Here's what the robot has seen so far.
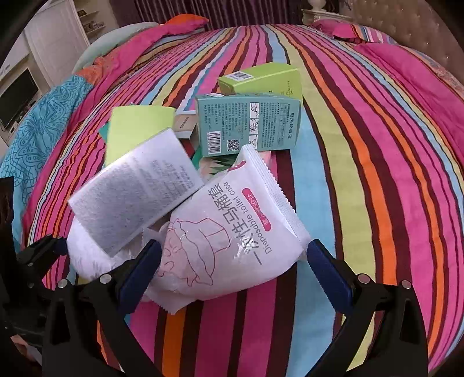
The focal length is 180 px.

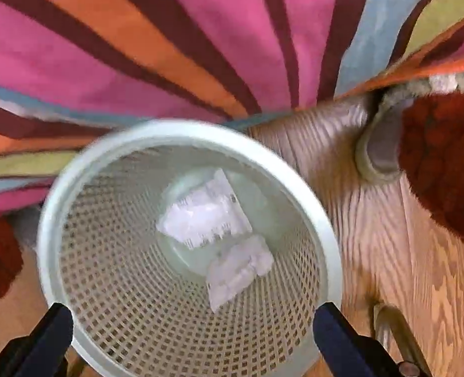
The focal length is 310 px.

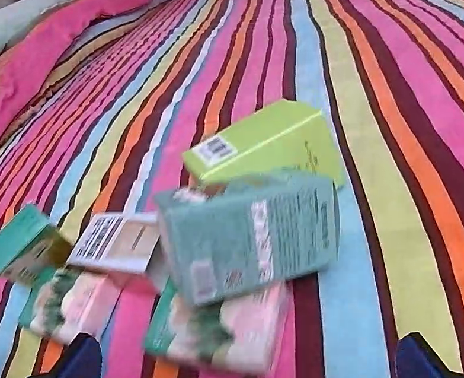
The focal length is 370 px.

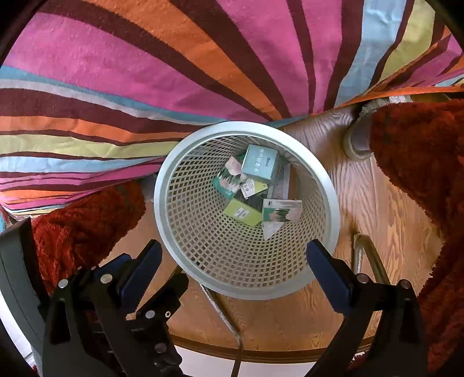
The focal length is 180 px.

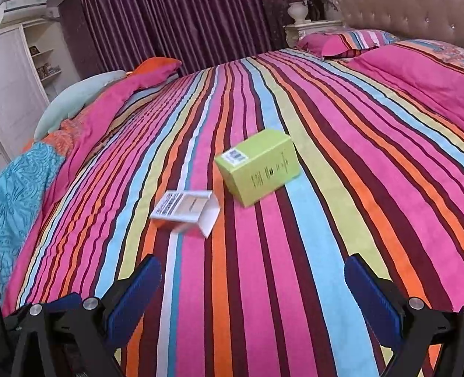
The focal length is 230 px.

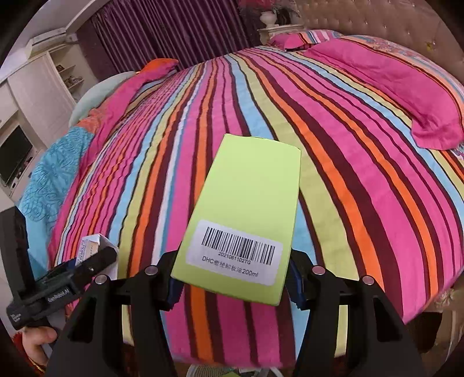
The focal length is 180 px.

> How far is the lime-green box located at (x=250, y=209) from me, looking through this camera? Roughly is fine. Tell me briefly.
Somewhere near 8 centimeters.
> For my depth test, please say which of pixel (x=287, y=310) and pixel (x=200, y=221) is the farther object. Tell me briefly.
Pixel (x=287, y=310) lies farther out.
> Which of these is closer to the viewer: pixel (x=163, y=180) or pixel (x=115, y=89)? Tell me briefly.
Pretty sure it's pixel (x=163, y=180).
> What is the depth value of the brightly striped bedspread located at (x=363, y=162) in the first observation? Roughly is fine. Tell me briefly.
The brightly striped bedspread located at (x=363, y=162) in the first observation sits about 15 centimeters away.
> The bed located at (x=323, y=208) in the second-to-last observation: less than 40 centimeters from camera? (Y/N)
Y
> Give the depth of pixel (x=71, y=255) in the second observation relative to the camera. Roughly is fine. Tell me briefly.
It's roughly 25 centimeters from the lens.
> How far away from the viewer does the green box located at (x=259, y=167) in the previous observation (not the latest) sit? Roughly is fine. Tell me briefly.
Looks like 25 centimeters.
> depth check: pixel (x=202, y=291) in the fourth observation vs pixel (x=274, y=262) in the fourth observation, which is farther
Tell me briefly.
My answer is pixel (x=202, y=291) in the fourth observation.
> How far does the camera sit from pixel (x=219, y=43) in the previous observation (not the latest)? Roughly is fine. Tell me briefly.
Close to 217 centimeters.
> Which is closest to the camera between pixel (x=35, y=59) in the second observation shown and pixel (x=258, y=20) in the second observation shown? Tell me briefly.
Pixel (x=35, y=59) in the second observation shown sits closer.
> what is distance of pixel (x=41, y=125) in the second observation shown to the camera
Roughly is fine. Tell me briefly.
I'd estimate 13 centimeters.
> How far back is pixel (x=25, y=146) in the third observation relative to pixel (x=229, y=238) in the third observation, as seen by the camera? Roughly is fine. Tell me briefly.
I'd say 37 centimeters.
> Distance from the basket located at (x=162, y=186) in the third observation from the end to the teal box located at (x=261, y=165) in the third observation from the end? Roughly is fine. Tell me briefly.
The distance is about 14 centimeters.
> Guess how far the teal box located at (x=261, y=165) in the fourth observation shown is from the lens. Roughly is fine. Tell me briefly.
It's 26 centimeters away.
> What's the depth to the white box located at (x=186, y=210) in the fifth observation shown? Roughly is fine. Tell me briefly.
Approximately 26 centimeters.
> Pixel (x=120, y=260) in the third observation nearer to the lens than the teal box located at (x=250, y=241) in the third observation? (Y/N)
N
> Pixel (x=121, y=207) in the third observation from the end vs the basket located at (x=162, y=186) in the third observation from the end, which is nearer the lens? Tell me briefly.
The basket located at (x=162, y=186) in the third observation from the end, I think.
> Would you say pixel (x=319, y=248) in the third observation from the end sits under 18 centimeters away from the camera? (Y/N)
Y
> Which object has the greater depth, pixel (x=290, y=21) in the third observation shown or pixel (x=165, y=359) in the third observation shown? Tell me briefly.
That would be pixel (x=290, y=21) in the third observation shown.
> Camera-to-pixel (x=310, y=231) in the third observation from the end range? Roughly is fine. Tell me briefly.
Roughly 24 centimeters from the viewpoint.
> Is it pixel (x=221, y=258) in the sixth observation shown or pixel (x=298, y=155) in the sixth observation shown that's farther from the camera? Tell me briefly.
Looks like pixel (x=298, y=155) in the sixth observation shown.
